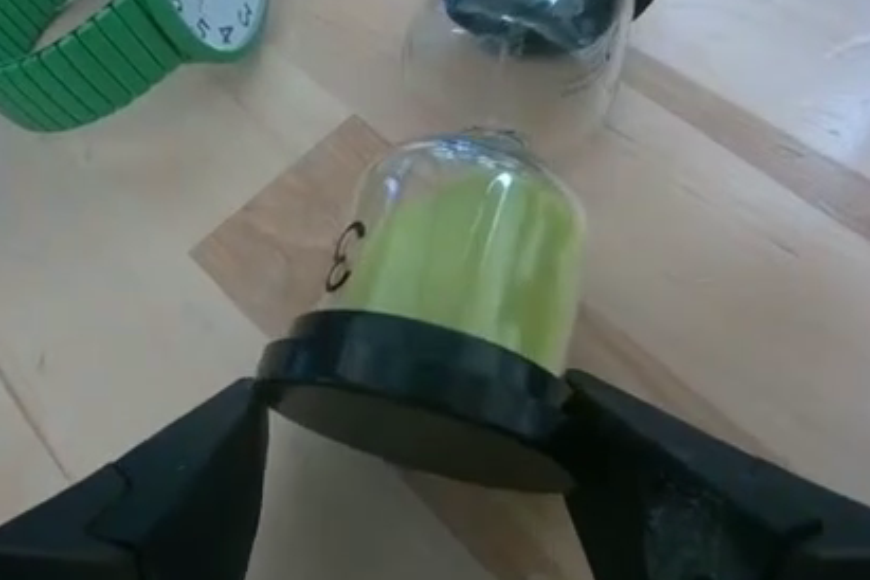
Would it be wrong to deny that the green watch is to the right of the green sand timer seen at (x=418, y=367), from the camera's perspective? no
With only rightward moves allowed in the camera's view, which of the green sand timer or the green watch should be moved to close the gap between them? the green watch
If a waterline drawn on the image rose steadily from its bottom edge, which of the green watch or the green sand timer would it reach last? the green watch
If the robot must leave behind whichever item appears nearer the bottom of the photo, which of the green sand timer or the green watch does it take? the green watch
